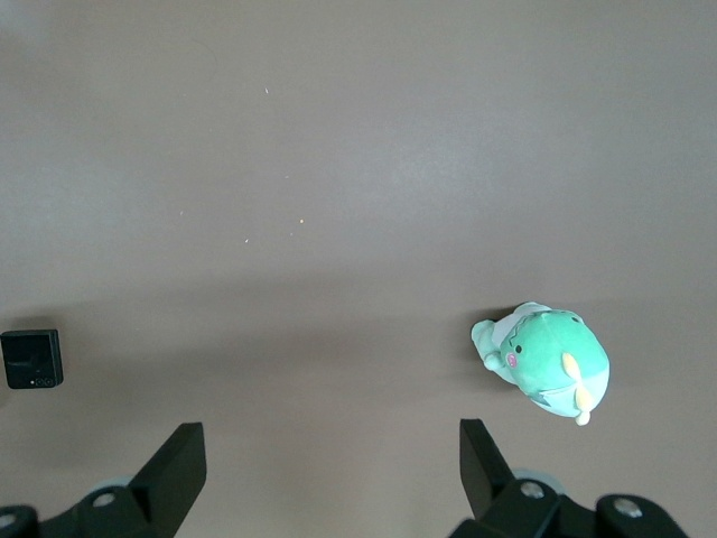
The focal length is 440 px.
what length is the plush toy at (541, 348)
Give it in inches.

5.8 in

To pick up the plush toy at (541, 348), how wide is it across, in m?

0.099 m

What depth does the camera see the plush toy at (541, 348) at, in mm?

440 mm

